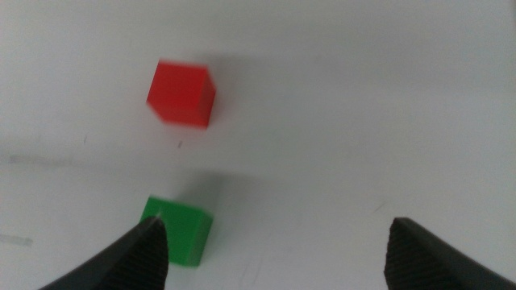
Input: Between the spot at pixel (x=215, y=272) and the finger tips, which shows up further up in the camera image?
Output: the finger tips
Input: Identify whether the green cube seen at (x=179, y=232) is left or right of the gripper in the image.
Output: left
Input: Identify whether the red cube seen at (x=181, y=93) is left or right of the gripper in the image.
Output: left
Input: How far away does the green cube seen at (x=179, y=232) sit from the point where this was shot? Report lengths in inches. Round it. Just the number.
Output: 12
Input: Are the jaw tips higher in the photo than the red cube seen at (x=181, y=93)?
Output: no
